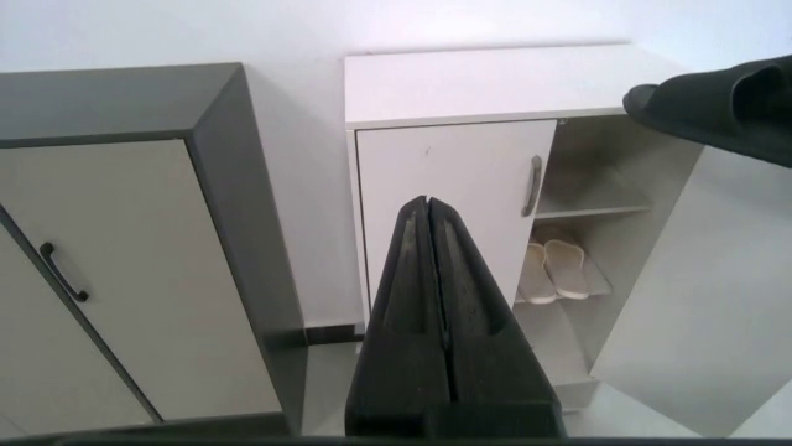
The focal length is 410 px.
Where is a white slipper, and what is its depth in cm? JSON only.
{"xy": [564, 254], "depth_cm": 74.9}
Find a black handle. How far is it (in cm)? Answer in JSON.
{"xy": [47, 248], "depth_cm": 45.9}
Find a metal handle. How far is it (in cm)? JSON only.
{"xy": [535, 180], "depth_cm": 46.2}
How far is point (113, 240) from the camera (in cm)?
46.2
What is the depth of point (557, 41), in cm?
61.7
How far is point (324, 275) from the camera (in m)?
0.86
